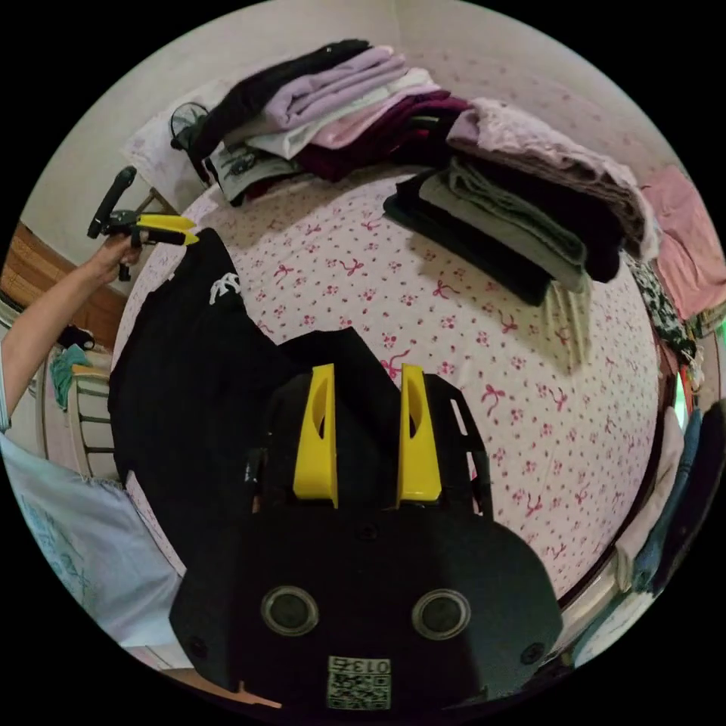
For this image, determine the depth of point (x=252, y=252). In centimeters, please. -> 27.8 cm
Okay, point (x=311, y=238) versus point (x=539, y=386): which one's closer to the camera? -> Point (x=539, y=386)
30 cm: is point (x=429, y=301) farther than that from the camera? True or false? -> False
What is the distance between point (x=390, y=321) and point (x=539, y=386), measured point to point (centimeters)? -> 18.5 cm
Point (x=256, y=249) is less than 50 cm from camera, true? True or false? -> True
